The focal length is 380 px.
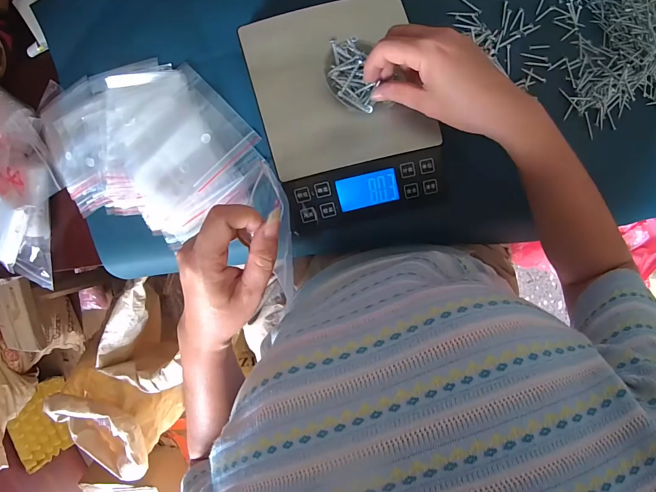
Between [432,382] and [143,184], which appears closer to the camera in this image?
[432,382]

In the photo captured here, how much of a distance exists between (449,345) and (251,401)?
0.130m

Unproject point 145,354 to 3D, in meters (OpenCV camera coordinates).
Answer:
(-0.335, 0.202, 0.624)

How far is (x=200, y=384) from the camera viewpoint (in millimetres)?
303

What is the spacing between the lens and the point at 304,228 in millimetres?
387

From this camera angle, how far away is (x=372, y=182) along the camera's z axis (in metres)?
0.368

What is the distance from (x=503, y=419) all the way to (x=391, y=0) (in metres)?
0.346

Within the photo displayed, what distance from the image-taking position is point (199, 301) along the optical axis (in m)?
0.250

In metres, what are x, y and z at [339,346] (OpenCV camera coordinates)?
(0.008, 0.064, 0.237)

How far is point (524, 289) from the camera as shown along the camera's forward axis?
0.934 m

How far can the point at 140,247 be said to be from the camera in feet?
1.299

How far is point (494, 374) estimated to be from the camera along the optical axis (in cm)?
19.0

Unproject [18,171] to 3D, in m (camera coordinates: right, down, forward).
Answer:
(-0.368, -0.093, 0.336)

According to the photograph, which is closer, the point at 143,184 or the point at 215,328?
the point at 215,328

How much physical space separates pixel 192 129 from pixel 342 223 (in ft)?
0.606

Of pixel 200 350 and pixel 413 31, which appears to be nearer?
pixel 413 31

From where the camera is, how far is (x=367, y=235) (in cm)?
40.0

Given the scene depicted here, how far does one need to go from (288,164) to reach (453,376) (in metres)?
0.237

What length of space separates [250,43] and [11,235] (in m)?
0.357

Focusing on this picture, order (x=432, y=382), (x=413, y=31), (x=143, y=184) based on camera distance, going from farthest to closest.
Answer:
1. (x=143, y=184)
2. (x=413, y=31)
3. (x=432, y=382)

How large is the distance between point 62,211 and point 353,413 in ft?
1.417

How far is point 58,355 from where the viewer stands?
977 mm

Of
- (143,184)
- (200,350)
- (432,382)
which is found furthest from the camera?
(143,184)
